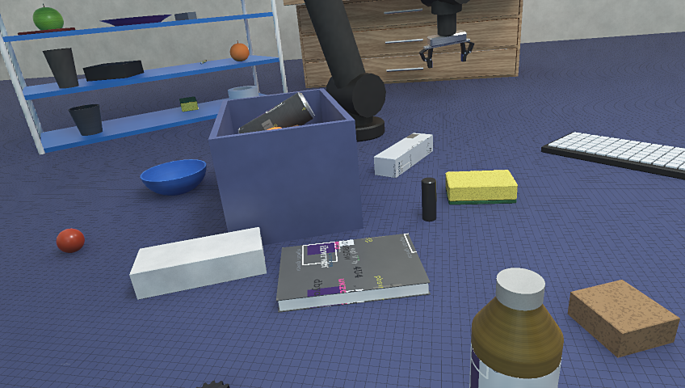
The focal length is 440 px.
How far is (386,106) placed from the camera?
1.467 m

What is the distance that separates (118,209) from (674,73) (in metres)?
1.803

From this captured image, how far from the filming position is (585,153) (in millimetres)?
849

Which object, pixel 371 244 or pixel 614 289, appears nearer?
pixel 614 289

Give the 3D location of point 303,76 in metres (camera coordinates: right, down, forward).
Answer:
(-0.210, -0.631, 2.340)

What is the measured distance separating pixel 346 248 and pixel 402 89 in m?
1.264

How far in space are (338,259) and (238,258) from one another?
0.419 feet

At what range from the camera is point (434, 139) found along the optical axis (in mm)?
1069

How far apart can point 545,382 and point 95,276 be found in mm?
579

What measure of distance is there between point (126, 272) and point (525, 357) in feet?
1.764

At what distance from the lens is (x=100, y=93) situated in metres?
2.439

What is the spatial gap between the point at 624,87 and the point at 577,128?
1.756 feet

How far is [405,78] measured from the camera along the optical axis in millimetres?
1847

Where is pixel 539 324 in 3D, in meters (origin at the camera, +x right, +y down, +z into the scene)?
(0.128, 0.085, 0.283)

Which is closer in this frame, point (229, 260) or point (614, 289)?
point (614, 289)

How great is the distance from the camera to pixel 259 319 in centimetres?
49.2

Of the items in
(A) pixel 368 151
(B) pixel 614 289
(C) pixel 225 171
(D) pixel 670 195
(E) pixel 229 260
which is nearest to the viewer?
(B) pixel 614 289

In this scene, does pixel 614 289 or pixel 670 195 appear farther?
pixel 670 195

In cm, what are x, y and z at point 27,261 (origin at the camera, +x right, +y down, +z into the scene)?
(-48.4, 10.4, 67.1)

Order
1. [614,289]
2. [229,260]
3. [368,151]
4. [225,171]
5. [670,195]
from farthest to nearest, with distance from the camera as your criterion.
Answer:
[368,151] > [670,195] > [225,171] > [229,260] > [614,289]

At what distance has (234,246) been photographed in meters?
0.576

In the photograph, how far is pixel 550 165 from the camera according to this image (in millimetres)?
845

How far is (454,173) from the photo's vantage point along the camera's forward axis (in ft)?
2.495
